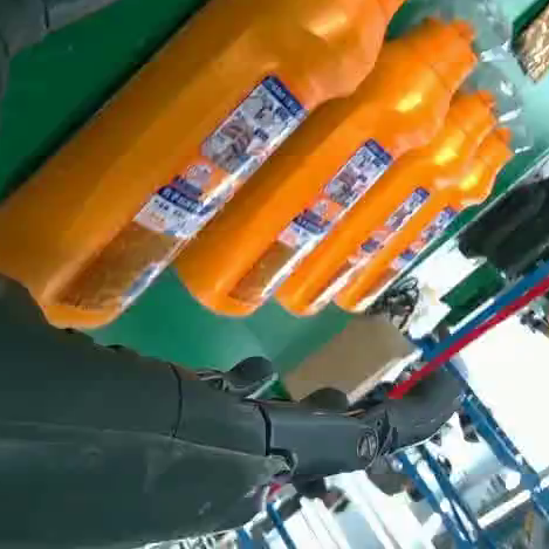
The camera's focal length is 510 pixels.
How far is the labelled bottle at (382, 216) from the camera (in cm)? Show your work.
Physical size ≈ 28.0 cm
Edge pixels: (291, 313), (493, 99)
Size in pixels = √((493 − 291)² + (313 − 99)²) = 294 px
Distance from the camera = focal length × physical size / size in pixels = 510 × 28.0 / 294 = 48.6 cm
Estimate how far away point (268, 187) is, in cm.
35.9
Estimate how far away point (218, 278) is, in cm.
37.4
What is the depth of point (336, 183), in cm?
36.8
